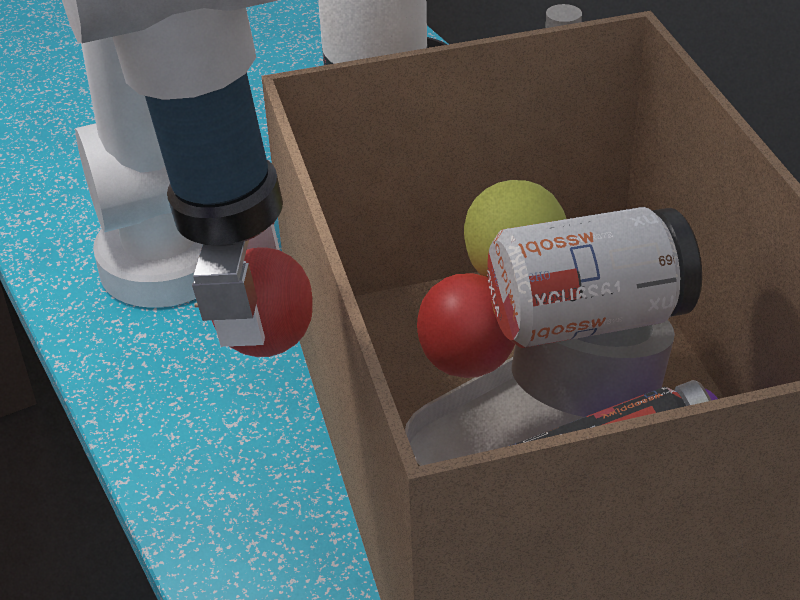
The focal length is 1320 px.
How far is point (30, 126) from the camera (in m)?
1.314
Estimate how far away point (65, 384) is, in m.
1.032
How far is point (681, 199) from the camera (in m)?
0.999
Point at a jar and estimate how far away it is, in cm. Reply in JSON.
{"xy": [593, 275], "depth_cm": 80.4}
